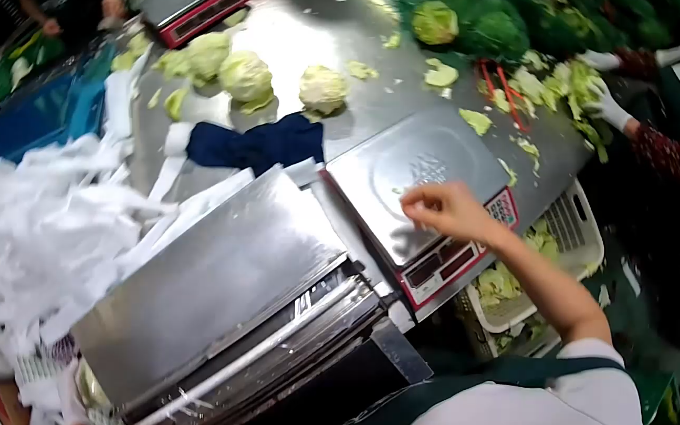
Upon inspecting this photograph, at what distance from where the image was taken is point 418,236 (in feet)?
1.74

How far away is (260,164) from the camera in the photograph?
634 millimetres

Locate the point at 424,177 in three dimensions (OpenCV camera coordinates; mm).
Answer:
(149, -62, 558)

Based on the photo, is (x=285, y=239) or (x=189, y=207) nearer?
(x=285, y=239)

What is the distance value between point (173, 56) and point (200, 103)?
0.19 metres

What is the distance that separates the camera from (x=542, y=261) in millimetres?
338

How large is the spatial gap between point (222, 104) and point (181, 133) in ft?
0.47

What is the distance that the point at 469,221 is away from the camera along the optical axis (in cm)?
36.1

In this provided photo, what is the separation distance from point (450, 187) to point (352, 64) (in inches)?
20.94

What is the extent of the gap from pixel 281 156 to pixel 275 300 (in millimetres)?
299

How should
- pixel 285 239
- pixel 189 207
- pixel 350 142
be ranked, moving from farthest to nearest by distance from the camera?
1. pixel 350 142
2. pixel 189 207
3. pixel 285 239

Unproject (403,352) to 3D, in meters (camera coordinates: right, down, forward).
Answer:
(0.106, 0.232, 0.491)

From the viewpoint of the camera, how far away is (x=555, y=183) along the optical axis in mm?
683

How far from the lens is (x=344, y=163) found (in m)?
0.57

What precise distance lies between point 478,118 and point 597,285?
1359mm

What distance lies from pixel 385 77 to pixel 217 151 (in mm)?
438

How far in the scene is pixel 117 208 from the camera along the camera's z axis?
544 mm

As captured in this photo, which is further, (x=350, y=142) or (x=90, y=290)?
(x=350, y=142)

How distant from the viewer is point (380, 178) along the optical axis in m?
0.56

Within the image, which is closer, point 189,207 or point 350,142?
point 189,207

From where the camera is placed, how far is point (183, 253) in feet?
1.48

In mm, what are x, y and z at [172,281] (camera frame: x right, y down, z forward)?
(-258, 109, 445)

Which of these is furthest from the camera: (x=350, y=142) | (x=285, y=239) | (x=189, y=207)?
(x=350, y=142)
